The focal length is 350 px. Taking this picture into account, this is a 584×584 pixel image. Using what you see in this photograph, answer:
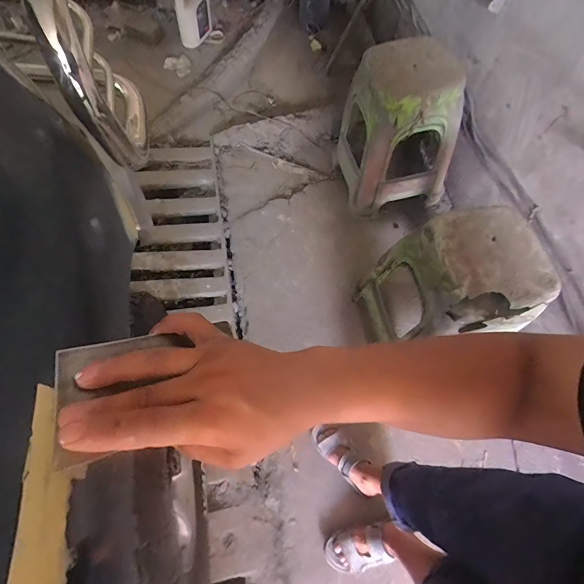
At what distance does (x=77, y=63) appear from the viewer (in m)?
0.345

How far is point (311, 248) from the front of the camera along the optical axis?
1.379 m

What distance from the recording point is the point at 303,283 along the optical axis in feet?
4.331

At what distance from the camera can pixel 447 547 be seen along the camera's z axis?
653mm

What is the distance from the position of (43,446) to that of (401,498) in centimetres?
80.1

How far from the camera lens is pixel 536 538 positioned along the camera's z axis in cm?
43.3

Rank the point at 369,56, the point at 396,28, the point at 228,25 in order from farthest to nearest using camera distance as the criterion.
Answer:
the point at 228,25 → the point at 396,28 → the point at 369,56

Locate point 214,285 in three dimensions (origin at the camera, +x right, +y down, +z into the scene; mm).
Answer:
(-292, -25, 1325)

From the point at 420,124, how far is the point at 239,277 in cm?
78.6

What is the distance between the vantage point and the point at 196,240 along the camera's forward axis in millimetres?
1423

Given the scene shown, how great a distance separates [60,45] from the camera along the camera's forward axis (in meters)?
0.327

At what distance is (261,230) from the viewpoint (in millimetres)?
1397

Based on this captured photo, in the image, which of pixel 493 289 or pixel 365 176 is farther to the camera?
pixel 365 176

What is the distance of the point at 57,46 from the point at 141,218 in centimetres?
111.9

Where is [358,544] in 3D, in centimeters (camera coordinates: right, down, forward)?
(17.9, 67.9, 94.6)

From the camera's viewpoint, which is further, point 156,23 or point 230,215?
point 156,23

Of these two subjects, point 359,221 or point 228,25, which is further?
point 228,25

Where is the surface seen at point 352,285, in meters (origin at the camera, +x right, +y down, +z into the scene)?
(0.236, -0.024, 1.374)

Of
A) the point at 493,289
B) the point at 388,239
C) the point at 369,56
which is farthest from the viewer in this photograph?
the point at 388,239

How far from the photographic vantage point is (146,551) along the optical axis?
450 mm

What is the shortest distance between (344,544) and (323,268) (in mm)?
879

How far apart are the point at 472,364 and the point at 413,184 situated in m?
1.180

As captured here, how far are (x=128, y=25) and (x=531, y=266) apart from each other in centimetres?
226.7
